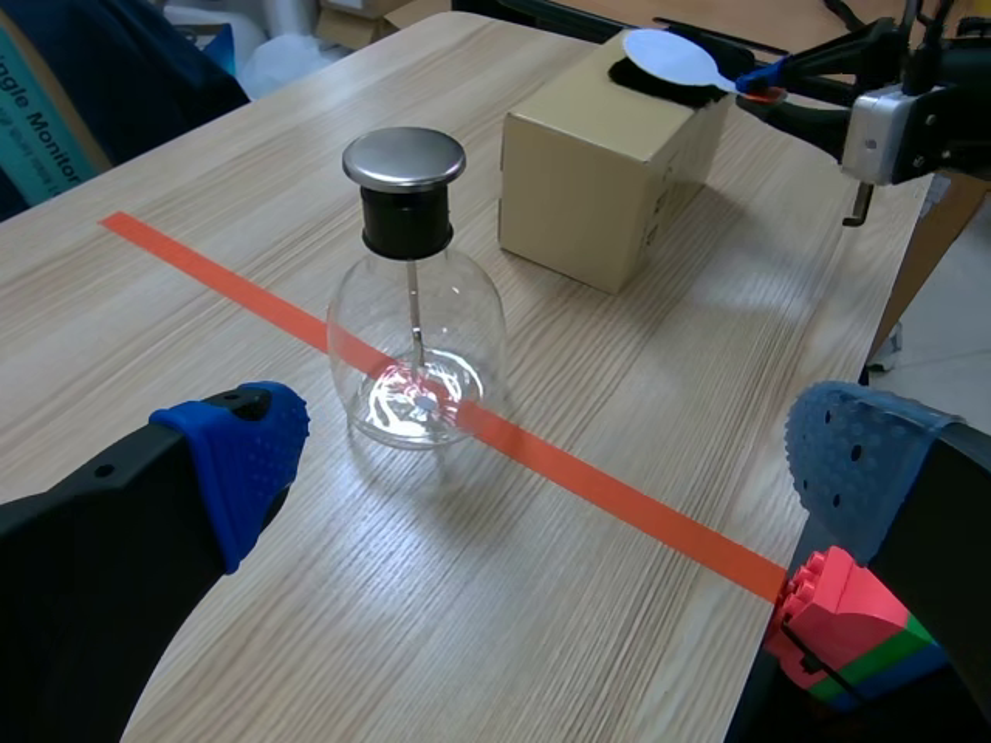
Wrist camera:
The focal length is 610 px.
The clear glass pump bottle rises one hundred fifty-six millimetres from the table.
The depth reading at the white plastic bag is two thousand ninety-five millimetres.
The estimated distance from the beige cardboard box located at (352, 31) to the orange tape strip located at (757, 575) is two thousand three hundred sixty millimetres.
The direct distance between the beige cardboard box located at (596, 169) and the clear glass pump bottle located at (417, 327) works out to one hundred sixty millimetres.
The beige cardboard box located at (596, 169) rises one hundred five millimetres from the table.
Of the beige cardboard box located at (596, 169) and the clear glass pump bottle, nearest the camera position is the clear glass pump bottle.
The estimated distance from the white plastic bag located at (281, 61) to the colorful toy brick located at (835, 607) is two thousand three hundred eighty-five millimetres.
